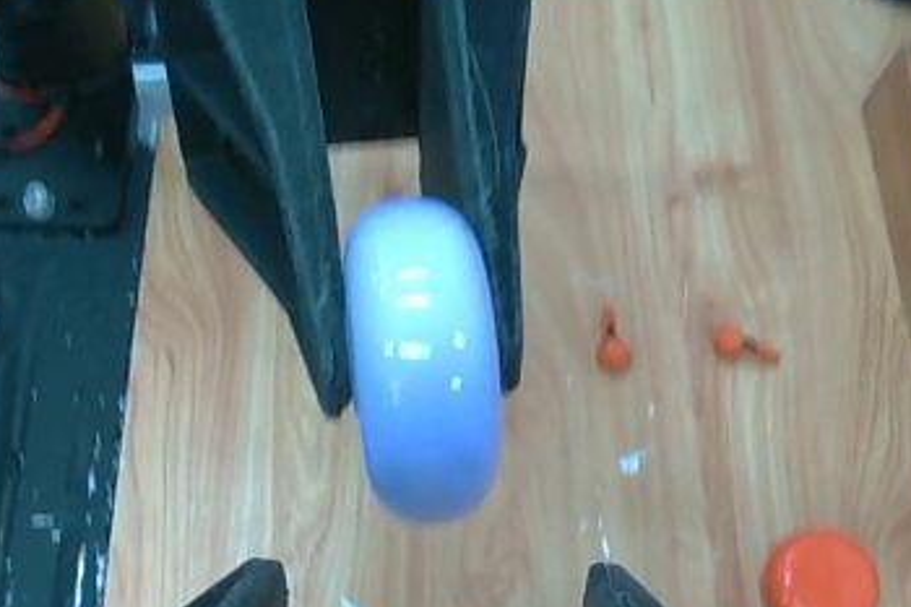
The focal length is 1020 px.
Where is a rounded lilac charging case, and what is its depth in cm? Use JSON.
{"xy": [417, 287], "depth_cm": 13.4}
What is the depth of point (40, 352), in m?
0.45
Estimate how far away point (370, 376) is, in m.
0.14
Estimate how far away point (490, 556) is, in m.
0.44
